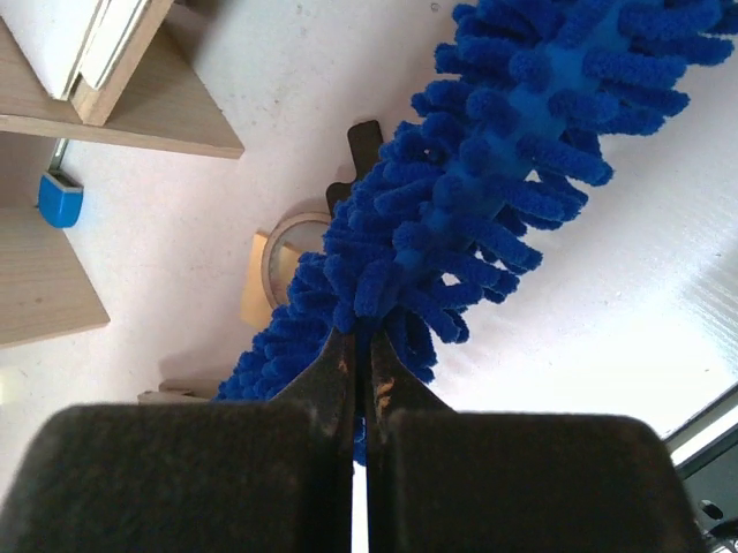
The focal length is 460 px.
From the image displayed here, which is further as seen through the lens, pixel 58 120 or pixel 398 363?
pixel 58 120

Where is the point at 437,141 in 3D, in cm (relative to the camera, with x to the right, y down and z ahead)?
(2.0, -4.1, 13.2)

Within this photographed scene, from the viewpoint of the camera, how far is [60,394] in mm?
539

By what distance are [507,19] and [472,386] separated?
0.217 metres

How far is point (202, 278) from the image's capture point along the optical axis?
0.394 metres

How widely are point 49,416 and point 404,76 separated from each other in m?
0.590

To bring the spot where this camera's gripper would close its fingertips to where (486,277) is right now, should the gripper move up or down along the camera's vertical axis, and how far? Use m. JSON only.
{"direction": "up", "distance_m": 0.019}

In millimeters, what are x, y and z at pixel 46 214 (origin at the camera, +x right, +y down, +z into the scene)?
(-331, -69, 467)

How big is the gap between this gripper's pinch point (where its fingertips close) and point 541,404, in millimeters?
168

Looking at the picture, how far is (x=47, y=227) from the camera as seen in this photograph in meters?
0.478

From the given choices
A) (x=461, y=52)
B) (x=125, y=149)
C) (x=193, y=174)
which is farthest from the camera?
(x=125, y=149)

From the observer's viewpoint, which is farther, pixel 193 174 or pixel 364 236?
pixel 193 174

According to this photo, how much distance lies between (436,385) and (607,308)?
0.114m

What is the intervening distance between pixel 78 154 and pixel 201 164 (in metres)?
0.178

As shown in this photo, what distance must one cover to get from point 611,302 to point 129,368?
441 mm

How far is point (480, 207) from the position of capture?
128 mm

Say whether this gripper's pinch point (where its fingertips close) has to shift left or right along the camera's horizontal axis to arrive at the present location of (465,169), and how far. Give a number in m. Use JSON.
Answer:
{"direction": "right", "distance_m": 0.028}

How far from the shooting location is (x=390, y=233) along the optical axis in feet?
0.447

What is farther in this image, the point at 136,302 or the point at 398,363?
the point at 136,302

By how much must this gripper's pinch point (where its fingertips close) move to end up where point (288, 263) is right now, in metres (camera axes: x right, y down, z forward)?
(-0.057, -0.031, 0.189)

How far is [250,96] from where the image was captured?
13.48 inches

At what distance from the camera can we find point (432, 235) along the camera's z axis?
5.11 inches

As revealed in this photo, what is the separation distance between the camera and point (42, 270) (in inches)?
17.66

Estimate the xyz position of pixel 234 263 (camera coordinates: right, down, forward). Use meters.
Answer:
(-0.109, -0.015, 0.374)

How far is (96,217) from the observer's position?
458 millimetres

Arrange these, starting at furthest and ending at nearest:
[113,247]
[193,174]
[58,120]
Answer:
[113,247], [193,174], [58,120]

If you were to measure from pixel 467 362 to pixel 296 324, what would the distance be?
0.166 meters
